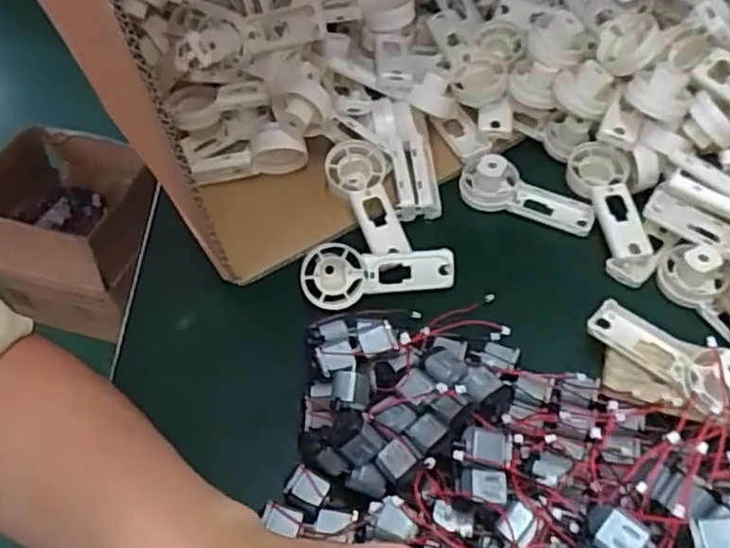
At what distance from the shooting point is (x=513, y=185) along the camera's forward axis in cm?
47.1

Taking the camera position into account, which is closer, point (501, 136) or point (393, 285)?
point (393, 285)

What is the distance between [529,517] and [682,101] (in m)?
0.275

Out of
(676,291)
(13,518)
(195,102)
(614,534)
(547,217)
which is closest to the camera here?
(614,534)

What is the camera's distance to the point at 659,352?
378 millimetres

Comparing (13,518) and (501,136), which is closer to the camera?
(13,518)

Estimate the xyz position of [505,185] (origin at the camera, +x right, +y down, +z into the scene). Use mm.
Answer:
(98, -62, 473)

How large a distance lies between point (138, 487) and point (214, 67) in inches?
12.05

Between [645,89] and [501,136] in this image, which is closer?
[645,89]

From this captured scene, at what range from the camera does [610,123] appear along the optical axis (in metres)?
0.447

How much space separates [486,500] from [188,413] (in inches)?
6.81

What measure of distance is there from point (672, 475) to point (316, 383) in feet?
0.592

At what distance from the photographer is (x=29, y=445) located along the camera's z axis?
302mm

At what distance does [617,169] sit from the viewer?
0.472 m

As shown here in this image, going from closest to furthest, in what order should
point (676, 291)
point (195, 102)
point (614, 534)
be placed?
point (614, 534), point (676, 291), point (195, 102)

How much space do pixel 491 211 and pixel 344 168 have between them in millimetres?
105

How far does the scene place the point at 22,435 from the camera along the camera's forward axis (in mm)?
305

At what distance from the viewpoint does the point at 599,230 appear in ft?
1.461

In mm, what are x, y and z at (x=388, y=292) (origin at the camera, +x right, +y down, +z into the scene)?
(14, 11, 419)

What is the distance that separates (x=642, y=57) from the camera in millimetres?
429

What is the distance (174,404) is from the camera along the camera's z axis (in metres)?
0.386

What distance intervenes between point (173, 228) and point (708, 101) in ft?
1.172

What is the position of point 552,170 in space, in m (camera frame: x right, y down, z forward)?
(0.135, -0.074, 0.491)
